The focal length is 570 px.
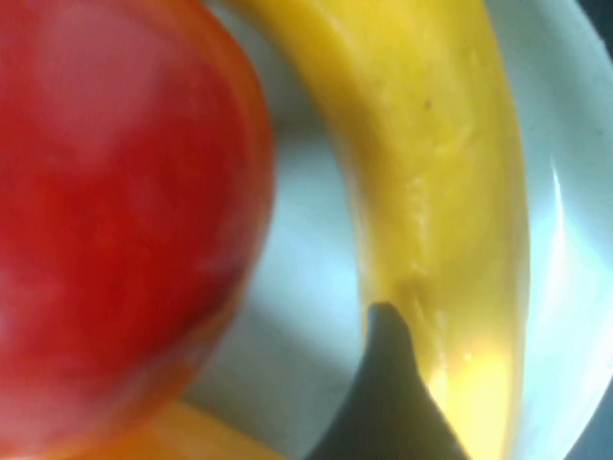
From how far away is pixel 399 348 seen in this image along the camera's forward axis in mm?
96

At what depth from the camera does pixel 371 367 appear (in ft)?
0.293

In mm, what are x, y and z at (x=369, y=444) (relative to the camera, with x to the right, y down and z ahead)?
(8, 24, 67)

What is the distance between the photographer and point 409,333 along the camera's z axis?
10.0 cm

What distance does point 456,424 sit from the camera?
123 millimetres

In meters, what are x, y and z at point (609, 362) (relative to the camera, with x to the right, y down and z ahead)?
(0.083, 0.034, 0.156)

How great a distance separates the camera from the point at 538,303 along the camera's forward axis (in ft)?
0.501

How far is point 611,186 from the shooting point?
14.2cm

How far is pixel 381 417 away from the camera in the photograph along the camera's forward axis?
7.4cm

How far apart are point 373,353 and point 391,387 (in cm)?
1.2

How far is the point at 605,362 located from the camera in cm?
15.6

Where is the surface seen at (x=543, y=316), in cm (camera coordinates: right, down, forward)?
(6.5, 2.1, 15.3)

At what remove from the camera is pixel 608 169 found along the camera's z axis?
0.142 m
